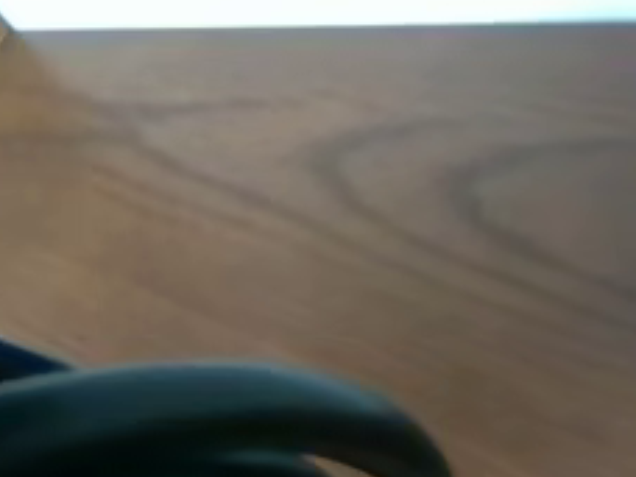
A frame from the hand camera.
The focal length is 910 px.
[request] Does the camera see the surface at 634,302 from a shorter distance than the surface at 68,4?
[reply] yes
[request] Say whether the surface at 73,336 sits closer to the lens than the surface at 20,213 does.
[reply] yes
[request] Give the depth of the surface at 76,271 relative to the camera. (in m) Reply in plain English.
[reply] 0.558 m.
[request] distance the surface at 634,302 and the surface at 76,271
(in m) Reply in plain English.
[reply] Approximately 0.323 m.
